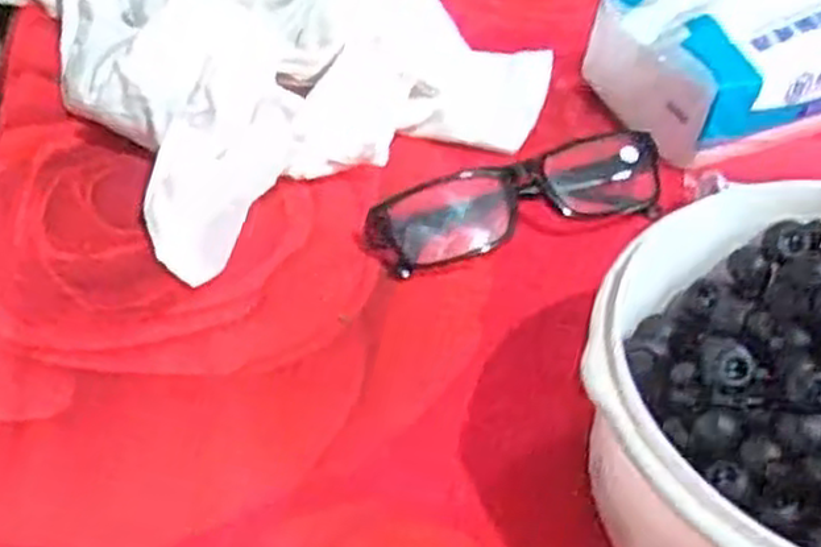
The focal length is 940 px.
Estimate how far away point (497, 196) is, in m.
0.400
